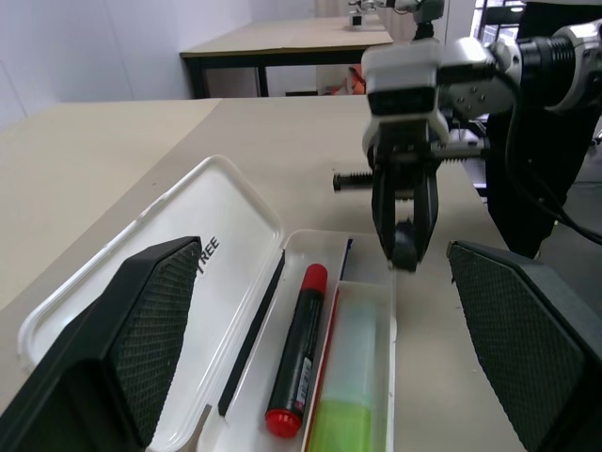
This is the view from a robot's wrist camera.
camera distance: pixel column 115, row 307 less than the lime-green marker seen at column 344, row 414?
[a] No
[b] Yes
[b]
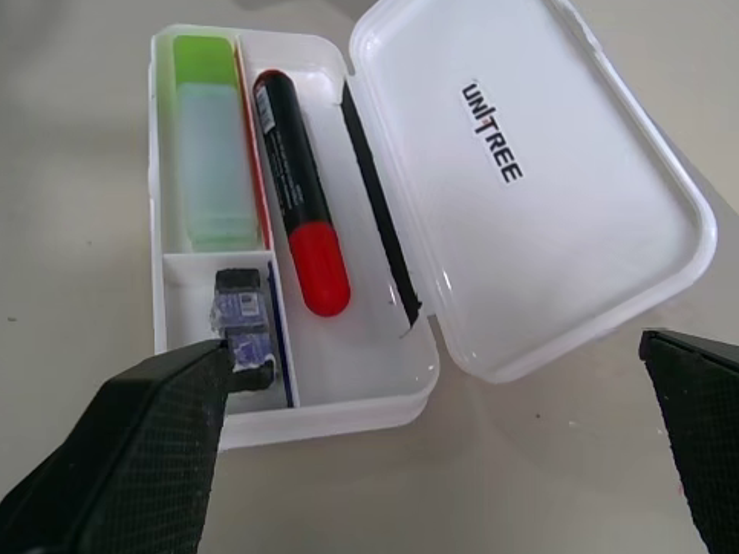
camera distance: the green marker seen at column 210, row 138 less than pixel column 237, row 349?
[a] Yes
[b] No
[b]
